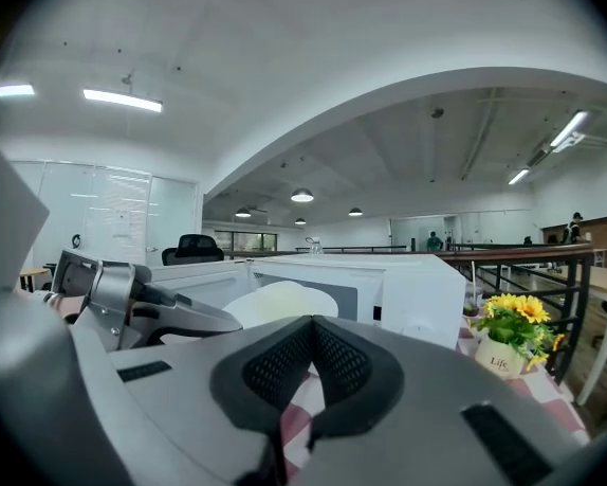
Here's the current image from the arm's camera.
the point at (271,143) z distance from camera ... 5.2 ft
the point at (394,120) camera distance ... 6.9 ft
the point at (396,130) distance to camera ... 7.7 ft
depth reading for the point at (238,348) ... 0.2 ft
